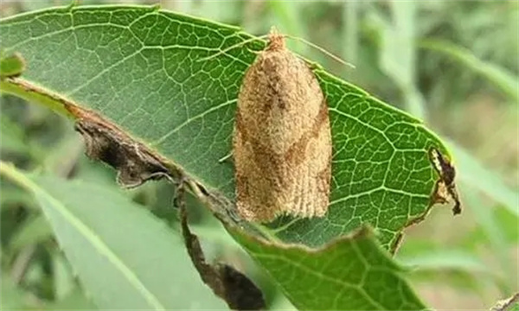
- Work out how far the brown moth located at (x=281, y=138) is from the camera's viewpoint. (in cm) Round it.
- About 10 cm
